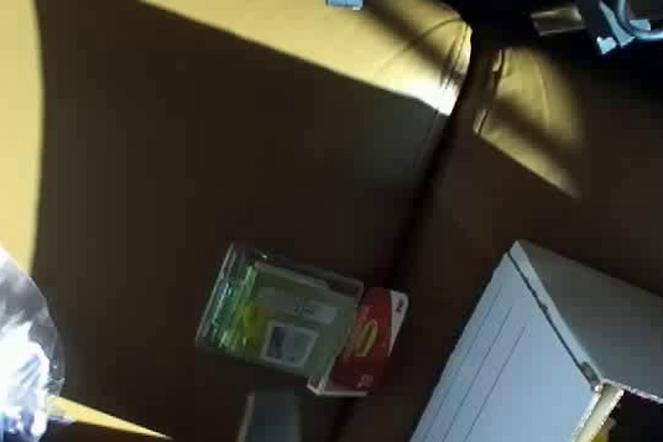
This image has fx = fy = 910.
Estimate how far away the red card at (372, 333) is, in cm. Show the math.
True size ≈ 10.7 cm
Endpoints: (346, 394), (392, 290)
Size in pixels = √((392 − 346)² + (394 − 290)²) = 114 px
Distance from the camera = focal length × true size / size in pixels = 910 × 10.7 / 114 = 85.4 cm
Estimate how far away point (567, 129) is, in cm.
79.8
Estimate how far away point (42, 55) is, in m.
0.690
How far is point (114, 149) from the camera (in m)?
0.717
